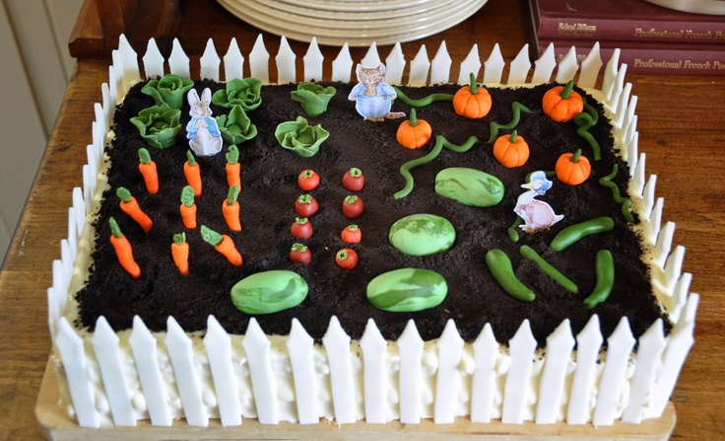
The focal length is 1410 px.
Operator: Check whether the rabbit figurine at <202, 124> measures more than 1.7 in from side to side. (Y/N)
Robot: N
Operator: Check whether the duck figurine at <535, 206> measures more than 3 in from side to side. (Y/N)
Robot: N
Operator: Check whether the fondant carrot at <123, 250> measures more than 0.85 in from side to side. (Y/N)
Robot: N
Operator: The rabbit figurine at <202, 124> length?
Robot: Looks like 2.0 in.
